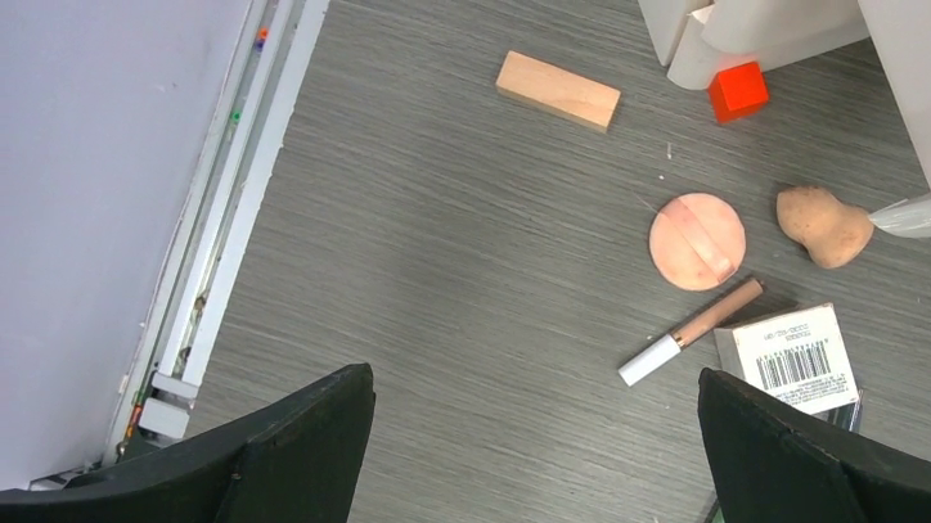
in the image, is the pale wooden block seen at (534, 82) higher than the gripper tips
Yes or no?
Yes

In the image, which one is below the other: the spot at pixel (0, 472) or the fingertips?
The spot at pixel (0, 472)

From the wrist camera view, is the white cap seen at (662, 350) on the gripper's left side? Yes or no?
No

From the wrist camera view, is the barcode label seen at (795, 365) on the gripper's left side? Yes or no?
No

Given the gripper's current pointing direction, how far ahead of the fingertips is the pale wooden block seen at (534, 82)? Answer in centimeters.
24.7 cm

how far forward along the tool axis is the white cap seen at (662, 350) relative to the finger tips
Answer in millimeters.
118 mm

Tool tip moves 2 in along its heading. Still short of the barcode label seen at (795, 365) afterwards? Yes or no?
Yes

